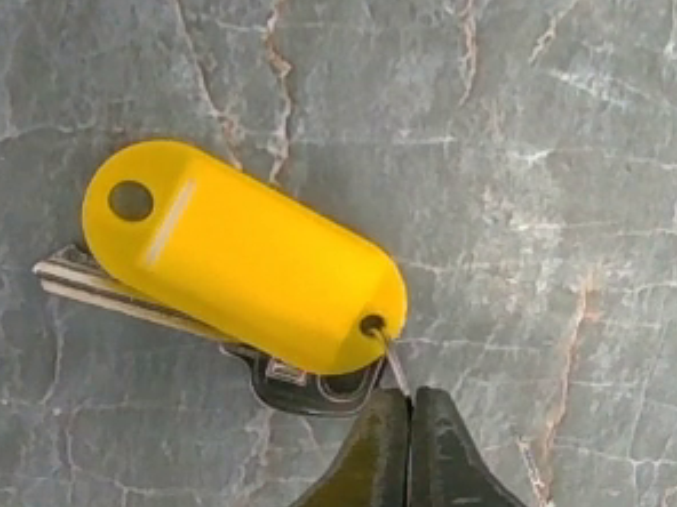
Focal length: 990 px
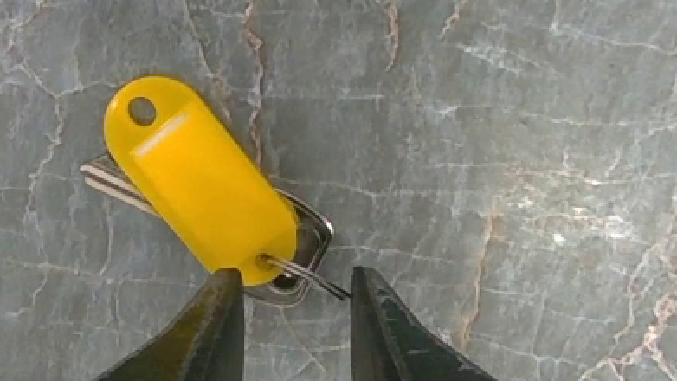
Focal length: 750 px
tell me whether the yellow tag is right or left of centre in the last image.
left
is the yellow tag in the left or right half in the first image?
left
